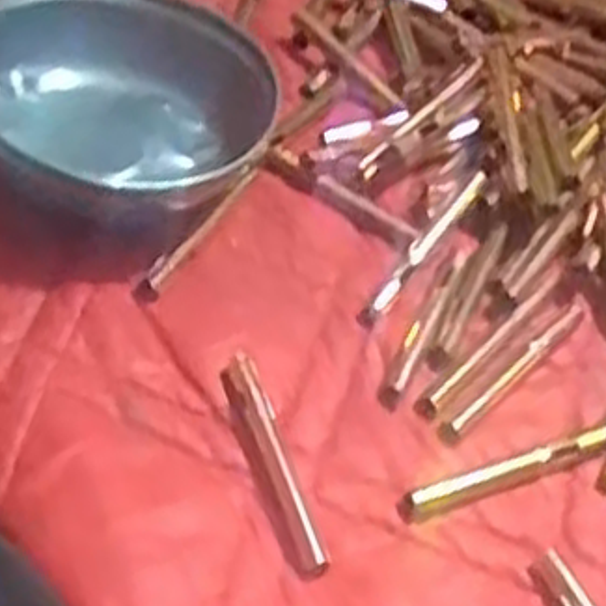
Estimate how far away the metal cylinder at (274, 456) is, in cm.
44.5
